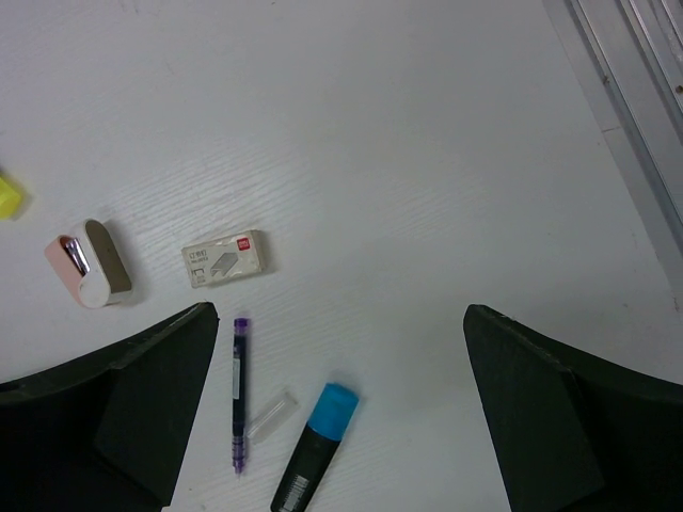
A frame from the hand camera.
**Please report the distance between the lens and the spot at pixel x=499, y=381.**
4.5 in.

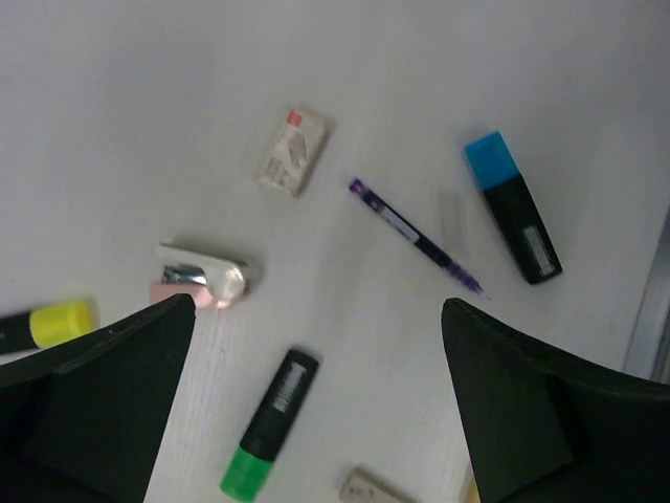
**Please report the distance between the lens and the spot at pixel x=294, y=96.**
11.0 in.

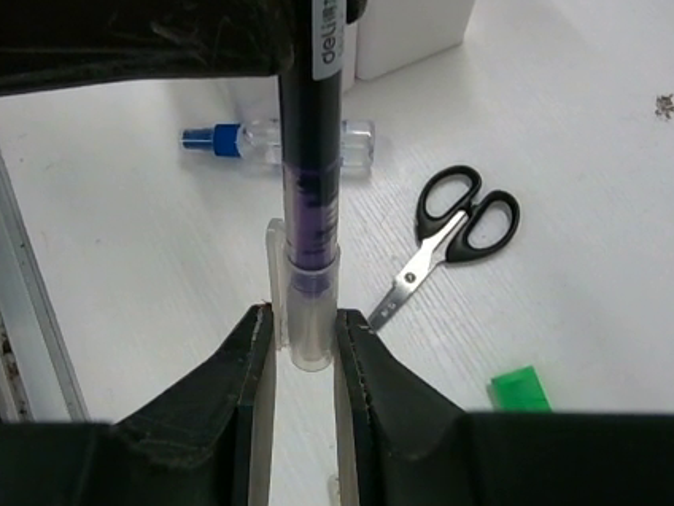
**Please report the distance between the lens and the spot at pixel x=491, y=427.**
1.4 in.

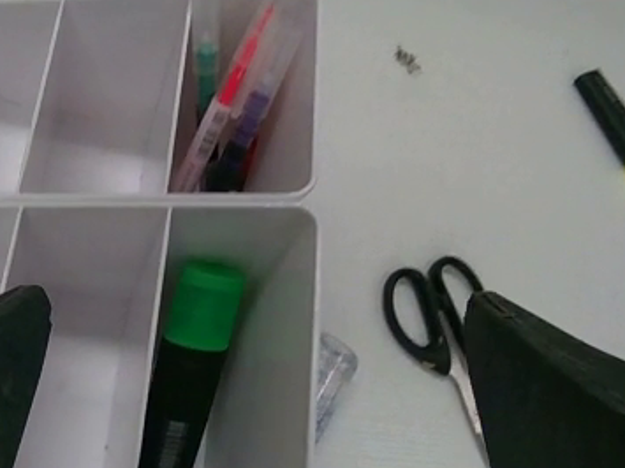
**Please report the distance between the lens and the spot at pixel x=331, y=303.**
14.5 in.

